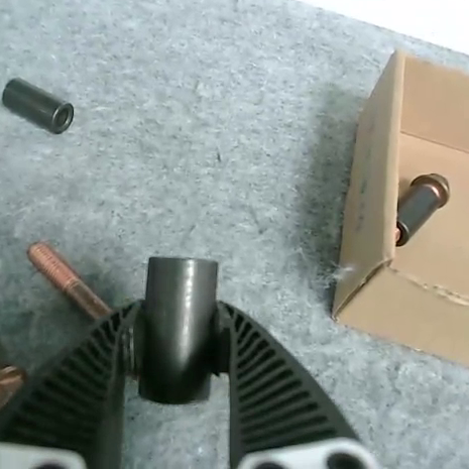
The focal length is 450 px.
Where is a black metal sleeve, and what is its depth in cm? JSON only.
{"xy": [35, 105], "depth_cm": 23.9}
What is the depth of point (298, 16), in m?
0.367
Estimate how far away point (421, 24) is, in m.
0.373
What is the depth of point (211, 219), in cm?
22.8
